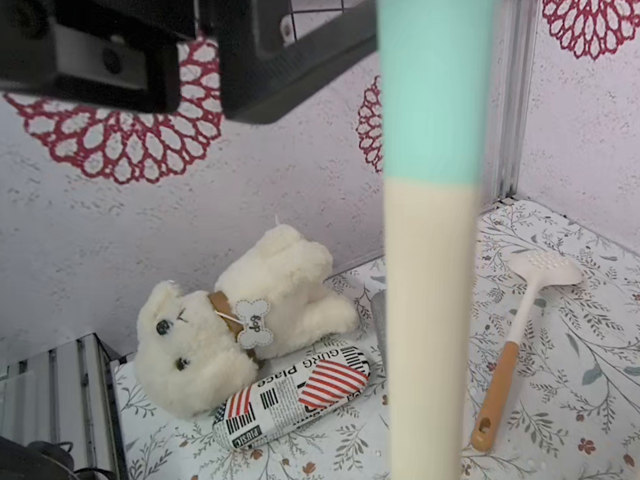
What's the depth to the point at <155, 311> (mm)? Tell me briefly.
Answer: Its depth is about 527 millimeters.
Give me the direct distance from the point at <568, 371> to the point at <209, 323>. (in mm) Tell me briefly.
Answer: Straight line: 406 millimeters.
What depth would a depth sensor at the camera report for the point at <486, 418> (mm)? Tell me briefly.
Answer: The depth is 411 millimeters.
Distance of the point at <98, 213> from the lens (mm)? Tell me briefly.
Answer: Roughly 605 millimeters from the viewpoint.
